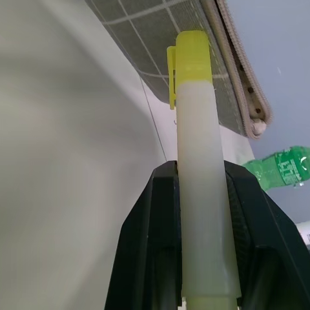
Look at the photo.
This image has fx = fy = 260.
[INFO] Euclidean pixel (300,168)–the highlighter at (201,169): 40.8 cm
[INFO] camera range gap pixel (136,50) over the highlighter at (201,169): 8.6 cm
[INFO] more remote of pixel (300,168) and pixel (198,296): pixel (300,168)
